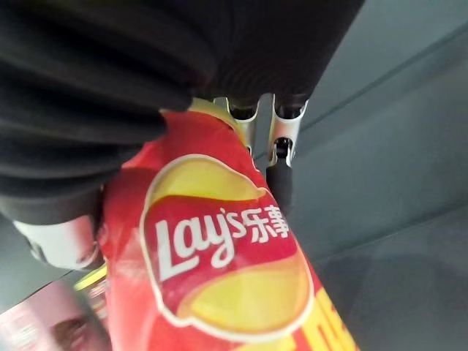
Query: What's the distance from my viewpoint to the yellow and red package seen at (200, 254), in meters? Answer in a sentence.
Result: Seen from the camera, the yellow and red package seen at (200, 254) lies at a depth of 0.065 m.
